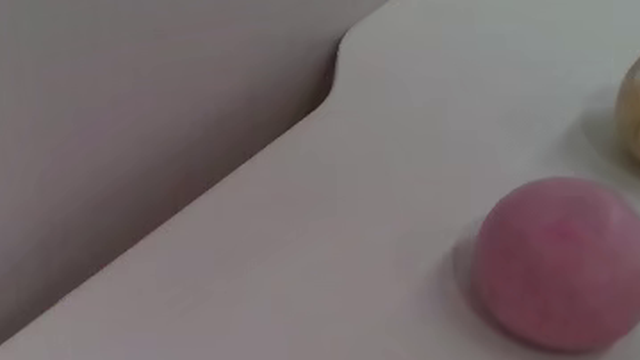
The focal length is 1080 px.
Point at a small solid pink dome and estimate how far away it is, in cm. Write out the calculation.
Position in the image: (566, 257)
Edge pixels: (501, 200), (629, 329)
Apparent size = sqrt((629 - 501)^2 + (329 - 200)^2) = 182 px
Actual size: about 6.4 cm
Distance from the camera = focal length * actual size / apparent size = 1080 * 6.4 / 182 = 38.0 cm
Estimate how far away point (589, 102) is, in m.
0.486
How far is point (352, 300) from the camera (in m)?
0.400
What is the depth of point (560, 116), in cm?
47.8
